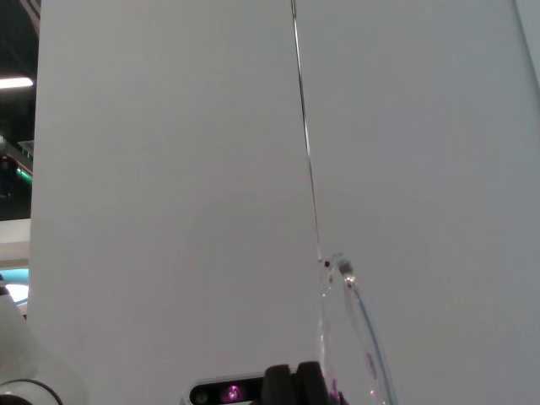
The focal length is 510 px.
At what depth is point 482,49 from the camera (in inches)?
30.75

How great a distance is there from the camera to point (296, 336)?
664 millimetres

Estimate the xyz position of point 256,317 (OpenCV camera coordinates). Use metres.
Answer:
(-0.026, 0.150, 0.671)

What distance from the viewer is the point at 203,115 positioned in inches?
29.71

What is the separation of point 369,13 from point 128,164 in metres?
0.43

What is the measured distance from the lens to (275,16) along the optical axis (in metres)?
0.80

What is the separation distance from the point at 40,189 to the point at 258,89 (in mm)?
345

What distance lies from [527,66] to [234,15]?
17.72 inches

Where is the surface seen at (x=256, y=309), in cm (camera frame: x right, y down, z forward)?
(-2.6, 13.9, 67.5)

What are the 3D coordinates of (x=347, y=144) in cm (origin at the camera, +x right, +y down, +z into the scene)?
(10.4, -8.5, 73.9)

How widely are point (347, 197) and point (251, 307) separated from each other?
203mm

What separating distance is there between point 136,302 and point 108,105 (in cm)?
29.7

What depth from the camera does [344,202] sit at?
0.71 meters

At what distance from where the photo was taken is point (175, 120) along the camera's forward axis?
753mm

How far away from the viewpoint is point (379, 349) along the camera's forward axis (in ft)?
2.15

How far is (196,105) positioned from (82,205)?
21.7 cm

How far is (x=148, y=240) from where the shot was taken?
0.70 meters

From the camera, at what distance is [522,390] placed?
645 millimetres
